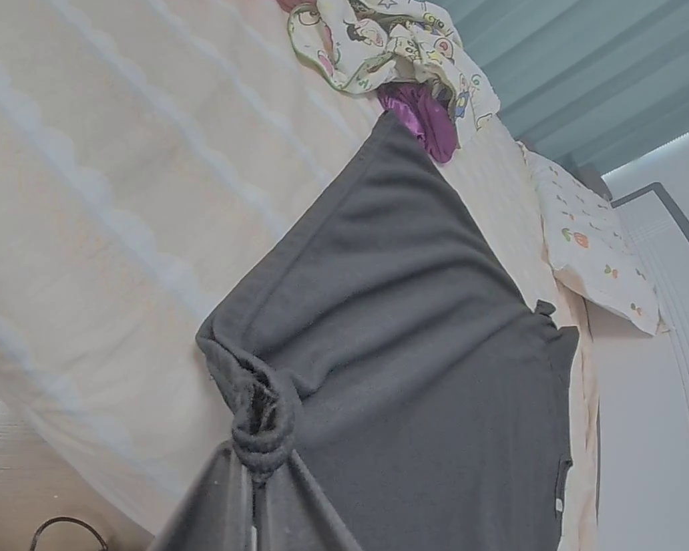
The camera sees the spot at pixel (155,272) at a depth of 0.14 m.
In camera coordinates, the spot at pixel (46,254) has a depth of 0.11 m.
The range from the camera to the spot at pixel (291,126) is 0.26 m.
